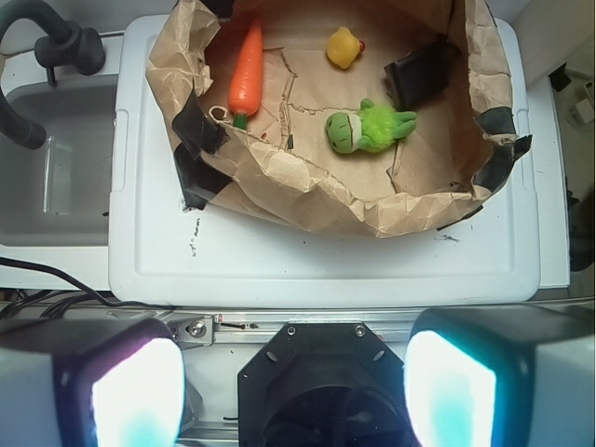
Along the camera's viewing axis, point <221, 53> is 30 cm out.
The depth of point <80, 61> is 29 cm.
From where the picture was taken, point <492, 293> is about 28 cm away.
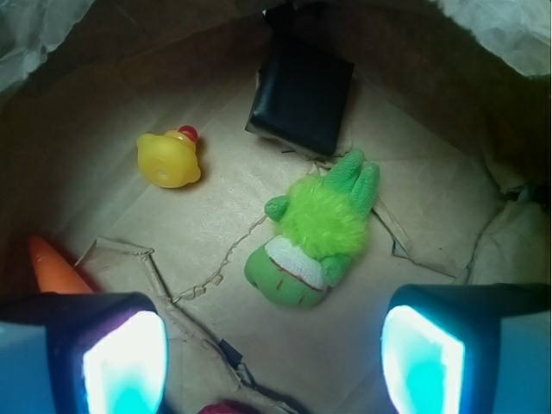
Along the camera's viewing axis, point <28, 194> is 14 cm out.
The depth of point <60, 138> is 14 cm.
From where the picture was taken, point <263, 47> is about 16 cm away.
